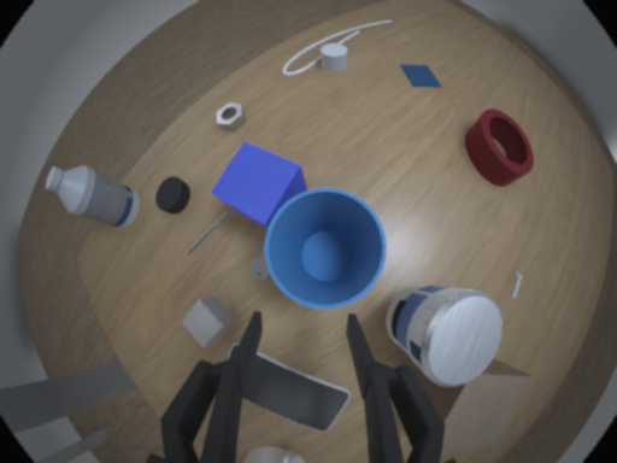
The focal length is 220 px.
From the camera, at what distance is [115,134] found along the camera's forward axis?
1.478 meters

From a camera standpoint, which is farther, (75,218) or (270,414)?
(75,218)

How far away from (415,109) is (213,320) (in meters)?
0.376

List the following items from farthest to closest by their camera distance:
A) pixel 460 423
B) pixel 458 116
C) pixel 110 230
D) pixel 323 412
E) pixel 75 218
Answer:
pixel 75 218
pixel 110 230
pixel 458 116
pixel 323 412
pixel 460 423

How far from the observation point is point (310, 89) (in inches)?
11.33

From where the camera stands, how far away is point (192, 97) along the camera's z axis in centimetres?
140.1

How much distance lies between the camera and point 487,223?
0.748 ft

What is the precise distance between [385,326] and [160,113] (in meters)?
2.106

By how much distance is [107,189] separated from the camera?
0.217 m

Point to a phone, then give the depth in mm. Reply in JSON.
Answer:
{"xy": [293, 392], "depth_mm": 209}

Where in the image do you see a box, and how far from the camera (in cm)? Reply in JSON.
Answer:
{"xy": [476, 403], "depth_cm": 11.0}

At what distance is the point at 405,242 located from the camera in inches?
9.29

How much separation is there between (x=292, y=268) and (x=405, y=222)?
14.1cm

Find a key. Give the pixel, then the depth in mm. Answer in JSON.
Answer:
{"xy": [260, 267], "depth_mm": 244}

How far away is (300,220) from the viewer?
19.4cm

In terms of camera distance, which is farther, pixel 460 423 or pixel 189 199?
pixel 189 199

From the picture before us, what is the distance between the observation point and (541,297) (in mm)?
196

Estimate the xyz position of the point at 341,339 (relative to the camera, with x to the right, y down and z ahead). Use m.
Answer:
(0.036, 0.119, 0.224)

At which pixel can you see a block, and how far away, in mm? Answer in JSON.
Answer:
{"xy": [259, 183], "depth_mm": 185}

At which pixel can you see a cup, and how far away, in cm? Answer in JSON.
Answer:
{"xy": [325, 248], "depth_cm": 24.0}

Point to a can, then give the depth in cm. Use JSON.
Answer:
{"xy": [446, 330], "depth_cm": 11.6}

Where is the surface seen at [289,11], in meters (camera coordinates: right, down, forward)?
(-0.202, -2.383, 1.566)

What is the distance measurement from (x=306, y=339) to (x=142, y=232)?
281 mm
